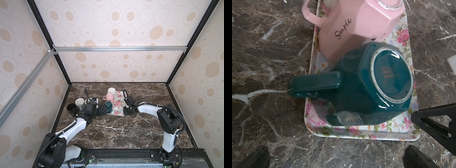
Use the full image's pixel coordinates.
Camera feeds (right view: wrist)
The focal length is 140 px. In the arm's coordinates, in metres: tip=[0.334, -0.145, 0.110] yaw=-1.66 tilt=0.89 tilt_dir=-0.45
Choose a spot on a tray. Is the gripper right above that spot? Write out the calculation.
Tray: pixel (353, 136)
Where the gripper would land: (303, 143)
Gap right in the picture ~ 0.068 m
Gap up in the picture ~ 0.006 m
Picture right, in the arm's axes = (cos(yaw), sin(yaw)) = (cos(-1.66), sin(-1.66)) = (-0.089, -0.996)
Picture up, in the arm's axes = (-sin(yaw), cos(yaw)) = (0.996, -0.089)
Move = gap right * picture right + gap up * picture up = 0.068 * (-0.089, -0.996) + 0.006 * (0.996, -0.089) = (0.000, -0.068) m
New position = tip + move = (0.334, -0.145) + (0.000, -0.068) = (0.334, -0.213) m
Length of the move = sqrt(0.000**2 + (-0.068)**2) = 0.068 m
Lined up (within 0.02 m)? 0.068 >= 0.02, so no
